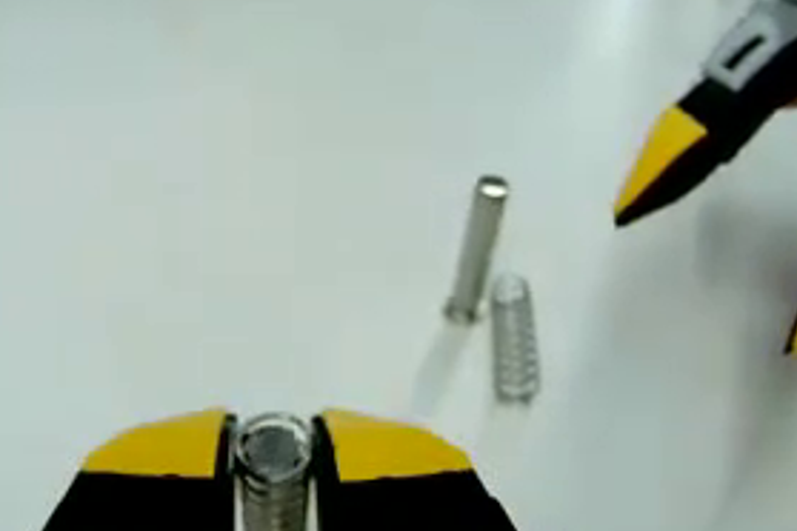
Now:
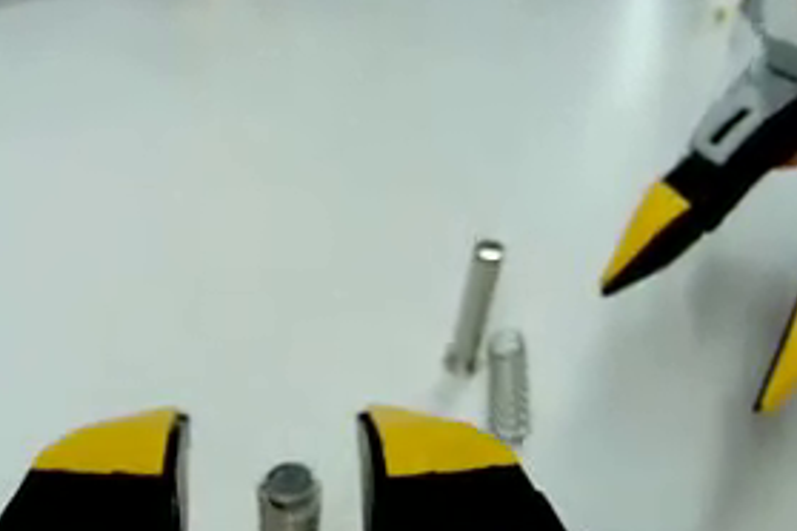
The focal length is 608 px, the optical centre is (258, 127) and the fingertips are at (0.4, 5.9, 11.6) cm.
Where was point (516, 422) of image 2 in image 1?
[523, 377]
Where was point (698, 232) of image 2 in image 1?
[713, 164]
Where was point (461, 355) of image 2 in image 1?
[462, 303]
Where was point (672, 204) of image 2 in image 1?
[688, 129]
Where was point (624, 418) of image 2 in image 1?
[637, 368]
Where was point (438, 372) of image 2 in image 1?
[438, 324]
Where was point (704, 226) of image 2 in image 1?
[719, 158]
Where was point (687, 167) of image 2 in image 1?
[701, 92]
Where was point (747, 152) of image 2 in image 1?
[761, 82]
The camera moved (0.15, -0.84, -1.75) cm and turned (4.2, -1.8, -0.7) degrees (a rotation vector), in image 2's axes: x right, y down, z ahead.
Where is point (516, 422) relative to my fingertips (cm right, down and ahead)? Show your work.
In image 1: (523, 377)
Lens distortion: too large to triangulate
Depth by eye ~ 18.9 cm
Right of the camera ~ 9.4 cm
Down from the camera ~ 10.8 cm
From the fingertips = (right, down, depth) - fingertips = (9.4, 10.8, 18.9) - (0.4, 5.9, 11.6) = (9.0, 4.9, 7.3) cm
If I closed now, would that point be between the fingertips? no
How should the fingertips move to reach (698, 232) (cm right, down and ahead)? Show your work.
In image 1: (713, 164)
Lens distortion: significant, but it mostly cancels in the depth
With the camera's turn undone = (713, 164) rotated by (-4.2, 1.8, 0.7) degrees = (746, 216)
Parallax in x = 746 - 698 = 48 px
Pixels from centre = 746 - 258 = 488 px
Depth = (focal length * move right - pixels from centre * move ahead) / parallax = (608 * 0.15 - 488 * (-1.75)) / 48 = (91.2 - (-854)) / 48 = 945.2 / 48 = 19.7 cm
Right of the camera ~ 17.8 cm
Down from the camera ~ 4.3 cm
From the fingertips = (right, down, depth) - fingertips = (17.8, 4.3, 19.7) - (0.4, 5.9, 11.6) = (17.4, -1.6, 8.1) cm
If I closed now, would that point be between the fingertips? no
